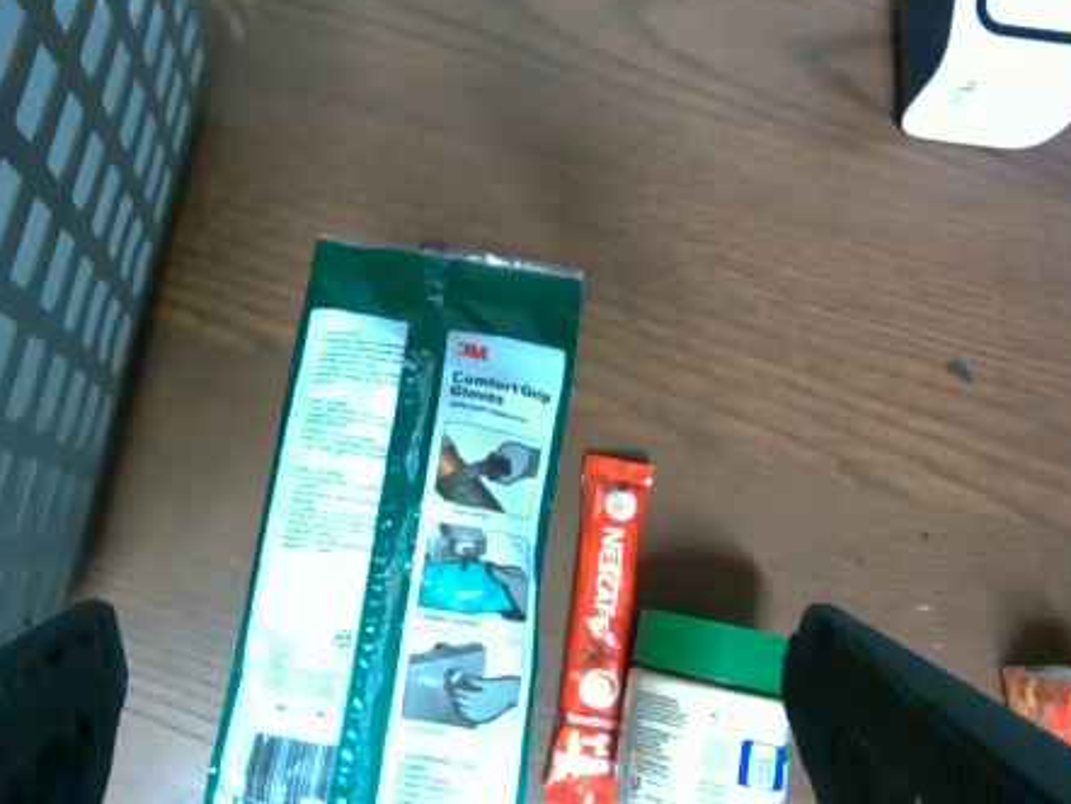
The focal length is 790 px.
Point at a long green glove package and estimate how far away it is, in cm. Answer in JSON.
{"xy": [376, 710], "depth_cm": 34.0}
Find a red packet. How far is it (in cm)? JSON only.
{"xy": [619, 478], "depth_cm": 38.2}
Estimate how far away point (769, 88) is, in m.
0.450
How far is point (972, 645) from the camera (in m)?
0.377
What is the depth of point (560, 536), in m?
0.377
